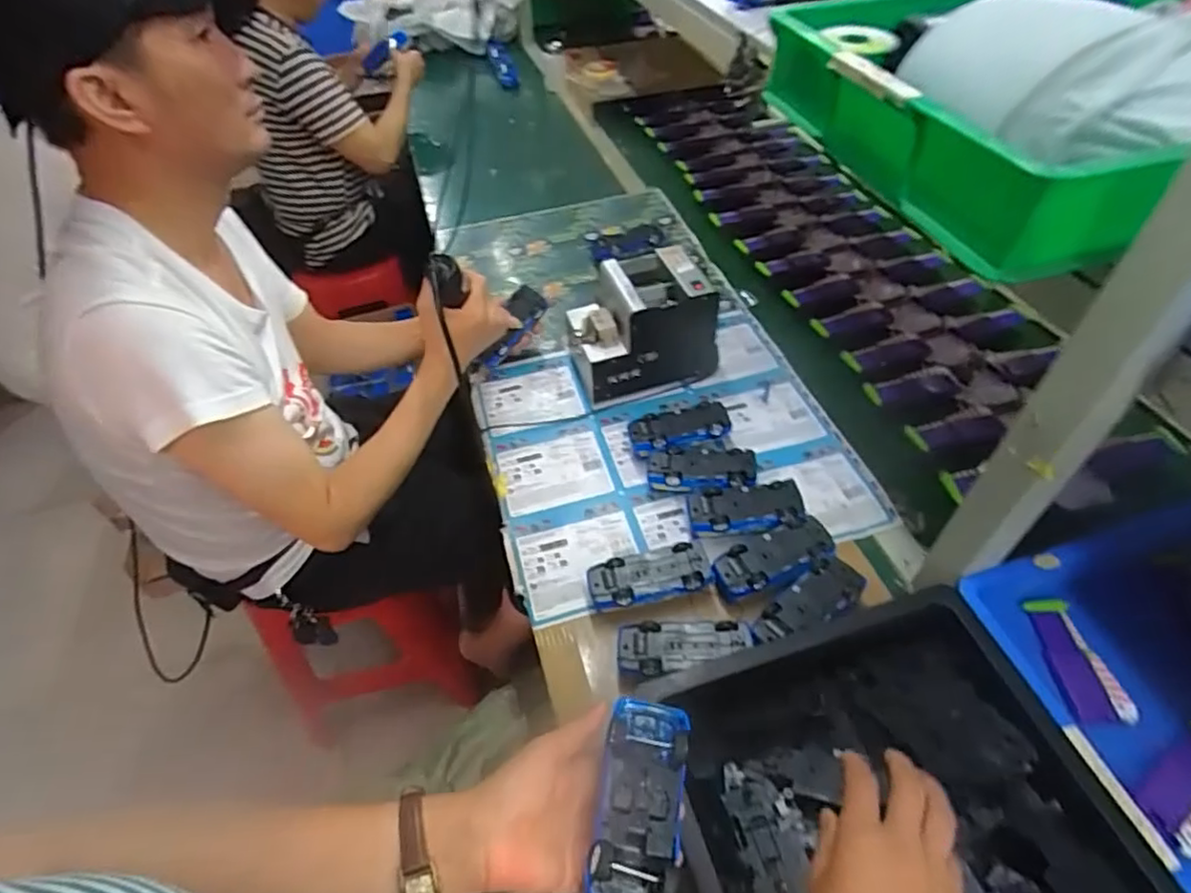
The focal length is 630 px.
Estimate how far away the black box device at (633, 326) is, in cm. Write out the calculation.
Edge pixels: (569, 339), (720, 302)
Actual size ≈ 22.1 cm
Apparent size = √((720 - 569)² + (339 - 302)²) = 155 px
Distance from the camera = focal length × actual size / apparent size = 630 × 22.1 / 155 = 89.8 cm
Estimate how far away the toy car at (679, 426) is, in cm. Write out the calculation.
Edge pixels: (628, 439), (728, 415)
Actual size ≈ 13.4 cm
Apparent size = √((728 - 628)² + (439 - 415)²) = 103 px
Distance from the camera = focal length × actual size / apparent size = 630 × 13.4 / 103 = 82.0 cm
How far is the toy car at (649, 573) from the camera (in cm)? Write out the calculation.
Edge pixels: (588, 592), (710, 564)
Actual size ≈ 13.6 cm
Apparent size = √((710 - 588)² + (592 - 564)²) = 125 px
Distance from the camera = focal length × actual size / apparent size = 630 × 13.6 / 125 = 68.5 cm
